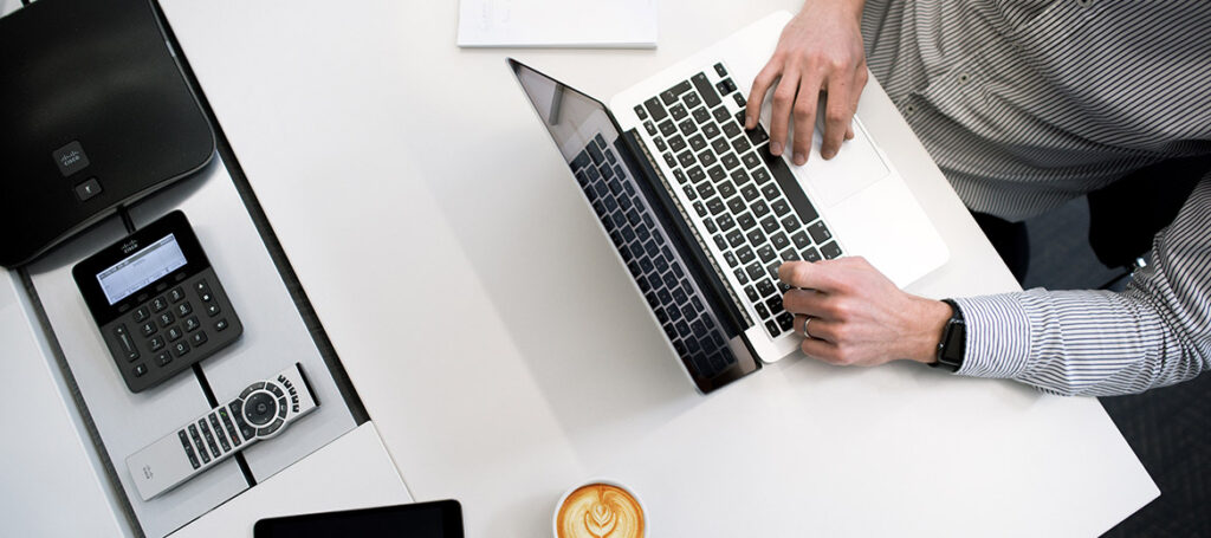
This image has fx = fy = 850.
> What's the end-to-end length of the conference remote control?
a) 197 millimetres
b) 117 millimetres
a
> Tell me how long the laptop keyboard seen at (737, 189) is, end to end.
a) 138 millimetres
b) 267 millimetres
b
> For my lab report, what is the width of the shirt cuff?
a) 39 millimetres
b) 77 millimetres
b
